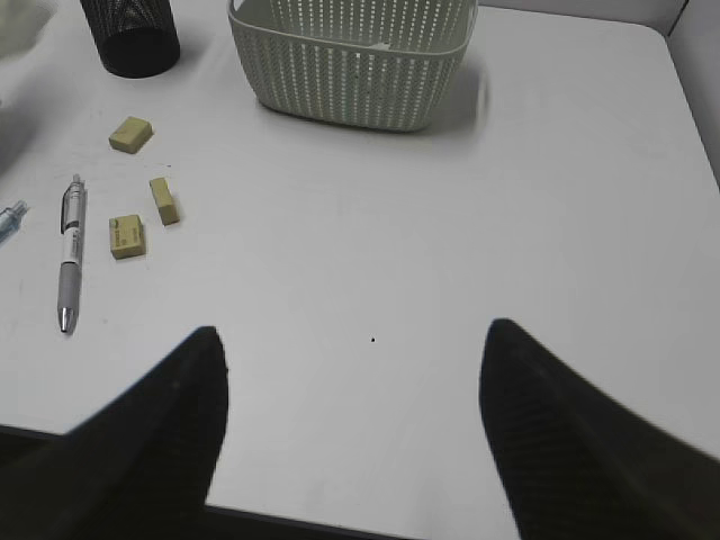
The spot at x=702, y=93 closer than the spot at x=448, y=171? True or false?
False
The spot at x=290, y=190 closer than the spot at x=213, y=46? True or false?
True
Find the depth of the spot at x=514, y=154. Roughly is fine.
50 centimeters
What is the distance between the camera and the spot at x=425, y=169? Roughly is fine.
48 centimeters
